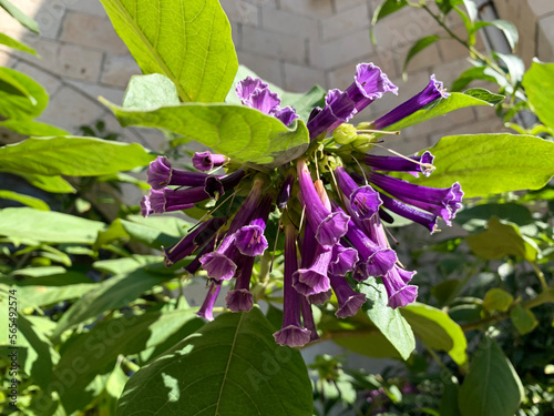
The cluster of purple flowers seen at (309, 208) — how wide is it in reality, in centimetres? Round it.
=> approximately 10 centimetres
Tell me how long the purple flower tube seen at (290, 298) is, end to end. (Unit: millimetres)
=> approximately 41 millimetres
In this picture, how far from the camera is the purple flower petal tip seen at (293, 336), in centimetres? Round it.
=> approximately 25 centimetres
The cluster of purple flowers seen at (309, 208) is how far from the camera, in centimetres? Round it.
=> approximately 24 centimetres
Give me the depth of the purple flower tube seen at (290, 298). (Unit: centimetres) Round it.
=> approximately 25 centimetres
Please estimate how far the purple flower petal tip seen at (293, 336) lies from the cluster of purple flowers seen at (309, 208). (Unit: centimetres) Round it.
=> approximately 5 centimetres
